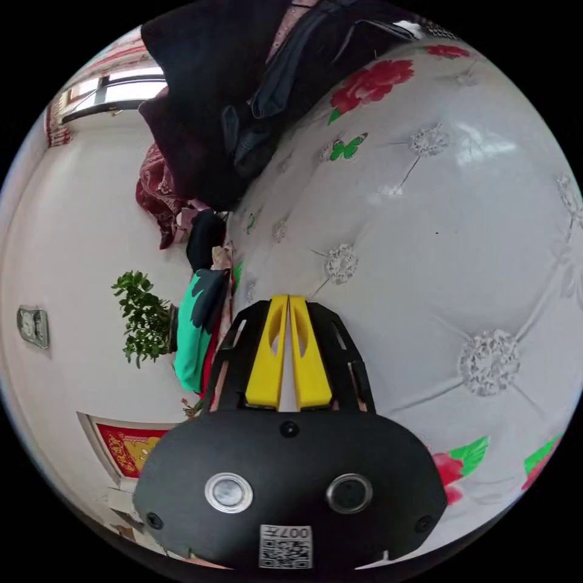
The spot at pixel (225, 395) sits 5.9 cm from the camera.
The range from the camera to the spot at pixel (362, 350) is 11.8 cm.
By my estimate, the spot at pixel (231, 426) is 4.4 cm from the camera.
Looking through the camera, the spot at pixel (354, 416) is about 4.8 cm away.
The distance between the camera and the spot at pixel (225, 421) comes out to 4.5 cm.
